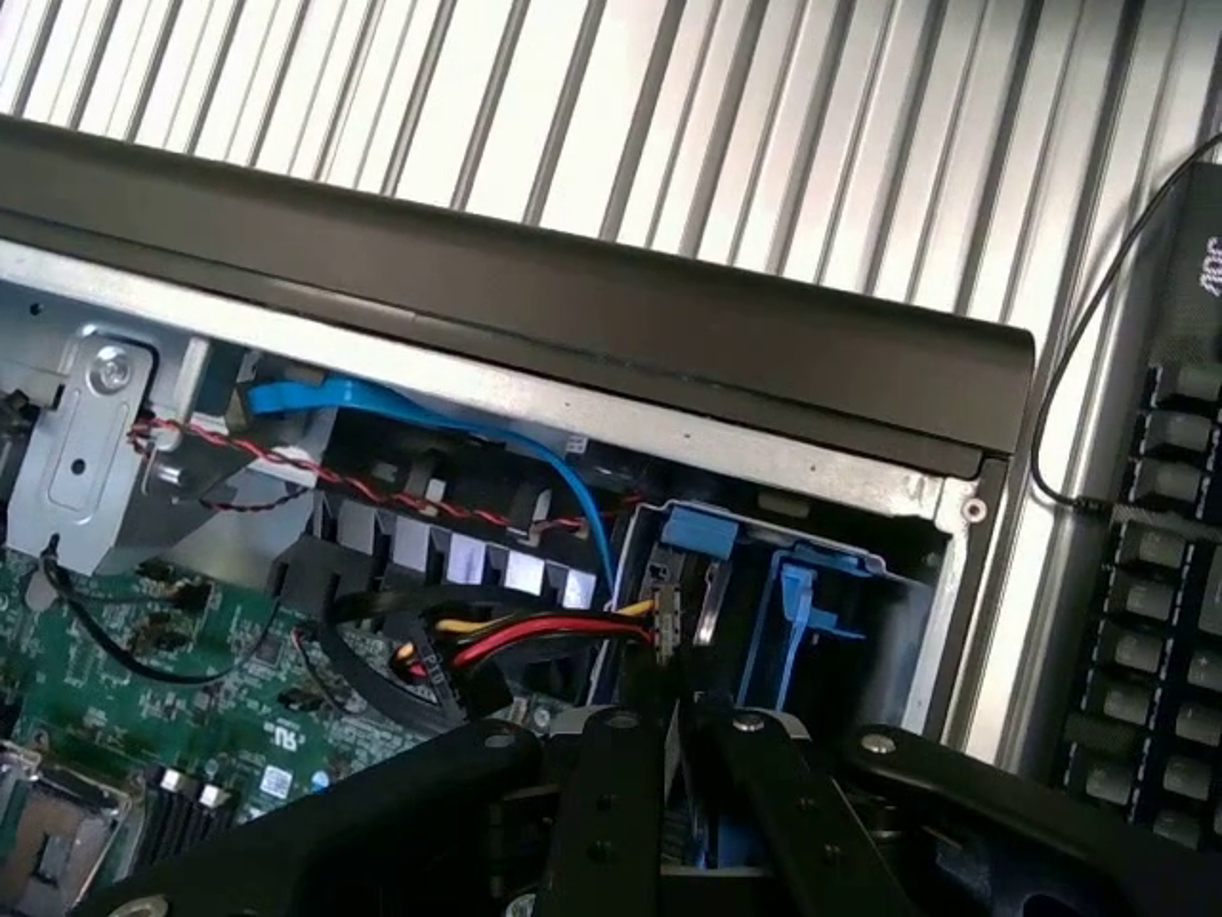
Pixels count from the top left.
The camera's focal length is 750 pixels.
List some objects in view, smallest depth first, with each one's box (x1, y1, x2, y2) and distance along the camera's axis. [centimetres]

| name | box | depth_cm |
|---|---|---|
| blue drive bracket | [661, 506, 739, 560] | 17.4 |
| blue drive bracket | [737, 544, 874, 711] | 18.9 |
| red twisted wire | [130, 418, 640, 531] | 21.0 |
| green circuit board | [0, 552, 420, 821] | 35.9 |

